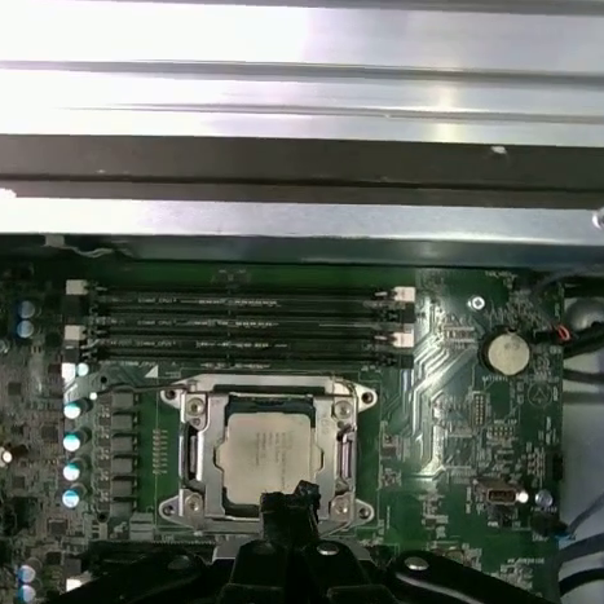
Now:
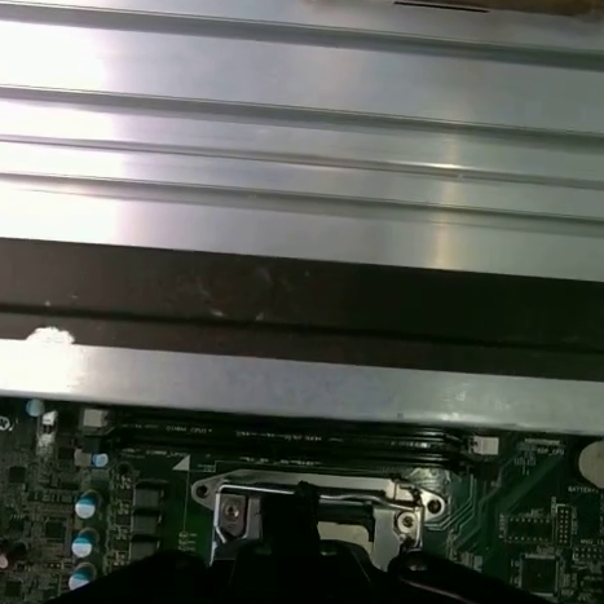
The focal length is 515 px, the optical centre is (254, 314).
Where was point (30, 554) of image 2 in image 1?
[30, 453]
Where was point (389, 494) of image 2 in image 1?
[329, 390]
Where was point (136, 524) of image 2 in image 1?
[116, 422]
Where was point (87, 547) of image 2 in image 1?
[76, 443]
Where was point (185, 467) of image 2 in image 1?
[155, 375]
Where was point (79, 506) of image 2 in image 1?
[67, 409]
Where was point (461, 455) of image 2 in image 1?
[384, 351]
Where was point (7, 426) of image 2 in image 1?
[3, 348]
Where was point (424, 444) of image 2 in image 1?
[354, 343]
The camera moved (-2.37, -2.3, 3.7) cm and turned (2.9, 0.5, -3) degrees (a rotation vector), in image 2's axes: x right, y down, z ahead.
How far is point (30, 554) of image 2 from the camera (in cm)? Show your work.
In image 1: (30, 453)
Lens distortion: small
With the camera's turn undone = (30, 453) rotated by (-2.9, -0.5, 3) degrees = (14, 470)
Parallax in y = 470 − 554 = -84 px
Pixels from centre = 470 − 314 = 156 px
Depth = (focal length × move down − pixels from centre × move ahead) / parallax = (515 × (-2.3) − 156 × 3.7) / (-84) = (-1184.5 − 577.2) / (-84) = -1761.7 / (-84) = 21.0 cm
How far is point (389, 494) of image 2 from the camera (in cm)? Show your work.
In image 1: (329, 390)
Lens distortion: small
With the camera's turn undone = (329, 390) rotated by (-2.9, -0.5, 3) degrees = (320, 420)
Parallax in y = 420 − 494 = -74 px
Pixels from centre = 420 − 314 = 106 px
Depth = (focal length × move down − pixels from centre × move ahead) / parallax = (515 × (-2.3) − 106 × 3.7) / (-74) = (-1184.5 − 392.2) / (-74) = -1576.7 / (-74) = 21.3 cm
